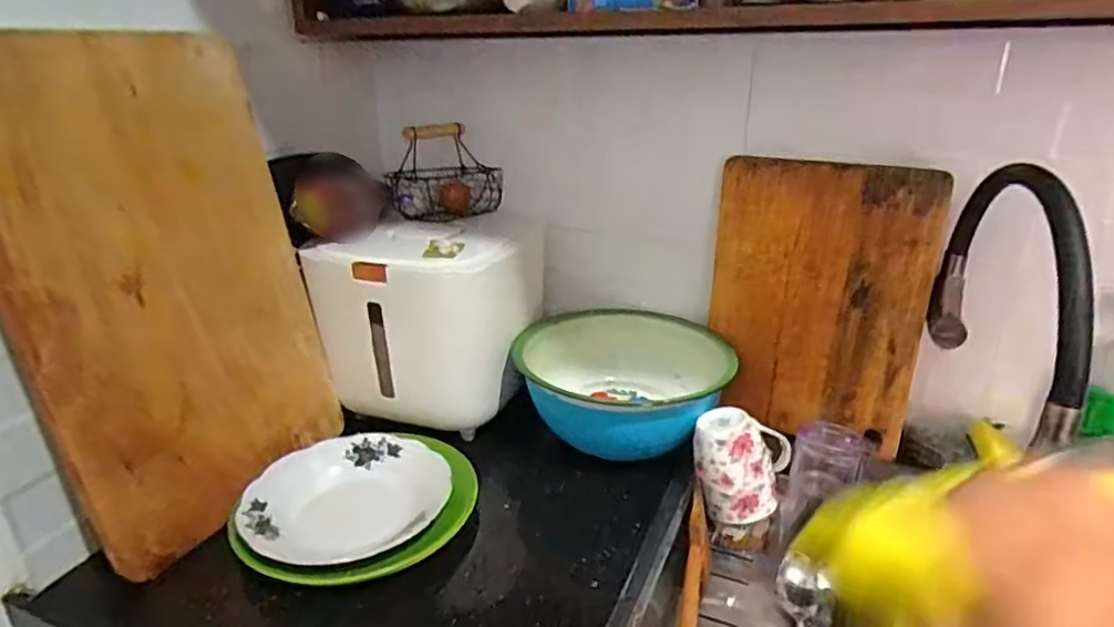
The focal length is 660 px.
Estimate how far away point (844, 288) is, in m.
0.79
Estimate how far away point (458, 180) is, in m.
0.86
